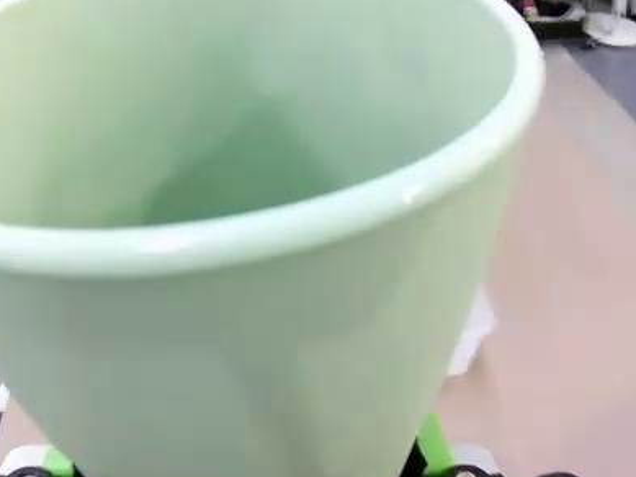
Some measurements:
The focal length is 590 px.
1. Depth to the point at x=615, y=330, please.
I'd say 0.444 metres.
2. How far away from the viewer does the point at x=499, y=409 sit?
It's 0.410 metres away.
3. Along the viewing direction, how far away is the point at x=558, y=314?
Close to 0.465 metres.
